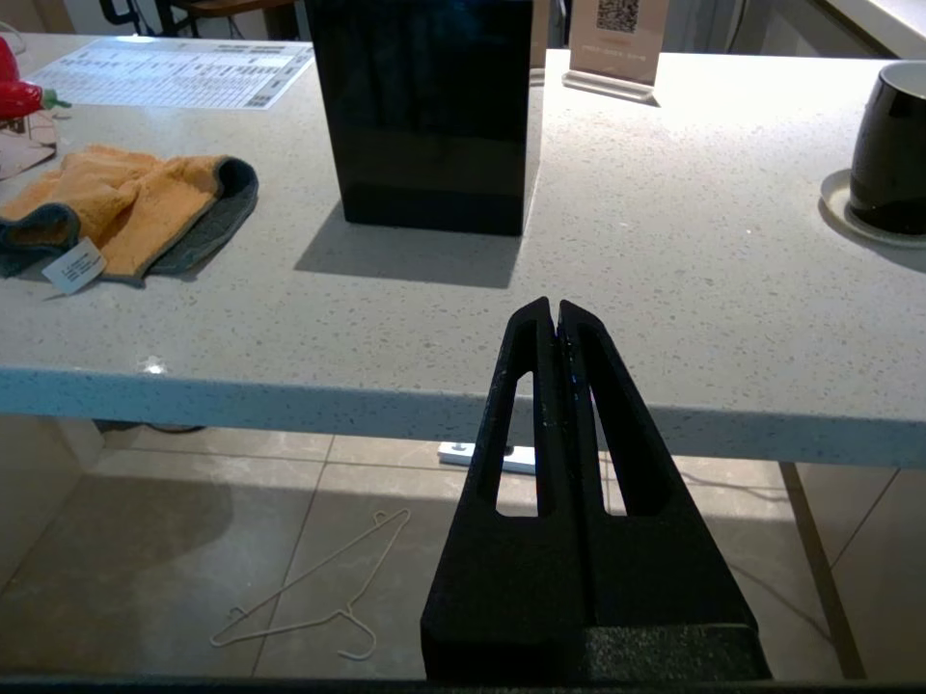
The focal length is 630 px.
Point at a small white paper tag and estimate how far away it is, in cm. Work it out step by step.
Position in the image: (74, 265)
Edge pixels: (53, 285), (98, 251)
Size in pixels = √((98 - 53)² + (285 - 251)²) = 56 px
Physical size ≈ 3.0 cm
Depth = focal length × physical size / size in pixels = 630 × 3.0 / 56 = 33.8 cm
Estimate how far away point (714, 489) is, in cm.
129.3
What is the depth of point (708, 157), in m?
0.538
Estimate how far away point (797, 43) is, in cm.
130.5
